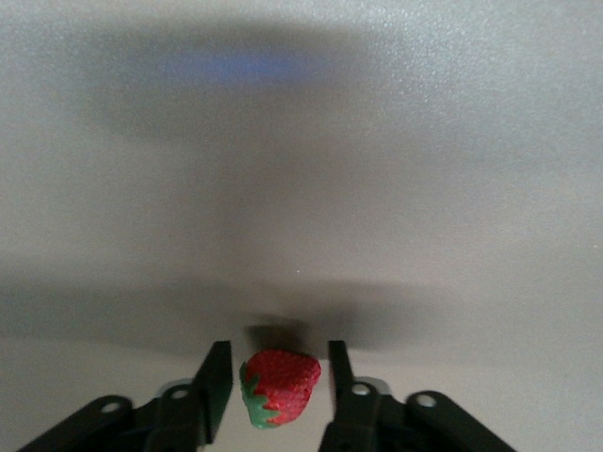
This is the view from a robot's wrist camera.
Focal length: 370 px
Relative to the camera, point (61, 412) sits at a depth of 187 mm.
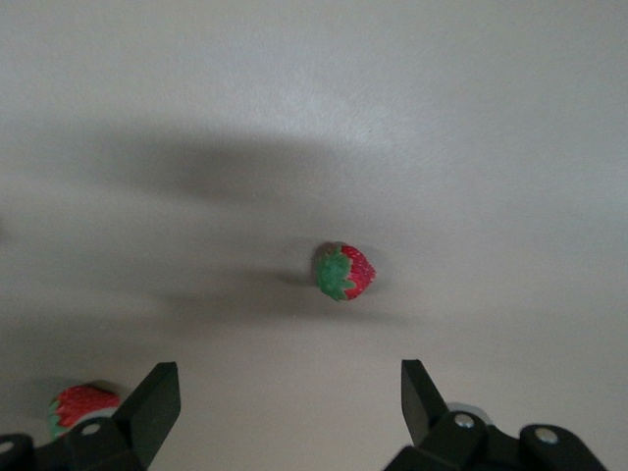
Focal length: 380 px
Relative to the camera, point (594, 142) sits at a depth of 237 mm.
